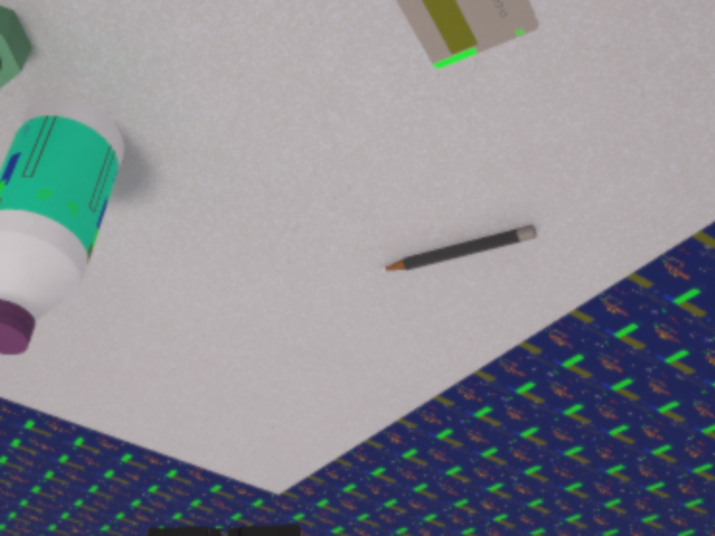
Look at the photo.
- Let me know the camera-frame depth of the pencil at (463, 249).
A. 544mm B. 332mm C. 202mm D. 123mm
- A.
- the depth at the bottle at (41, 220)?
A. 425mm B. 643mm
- A.
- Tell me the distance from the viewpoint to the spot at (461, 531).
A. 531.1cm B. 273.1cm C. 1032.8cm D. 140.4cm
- B.
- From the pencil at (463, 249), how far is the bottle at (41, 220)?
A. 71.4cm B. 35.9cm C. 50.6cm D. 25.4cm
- D.
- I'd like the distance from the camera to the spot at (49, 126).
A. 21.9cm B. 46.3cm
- B.
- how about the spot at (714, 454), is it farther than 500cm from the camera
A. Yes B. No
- B.
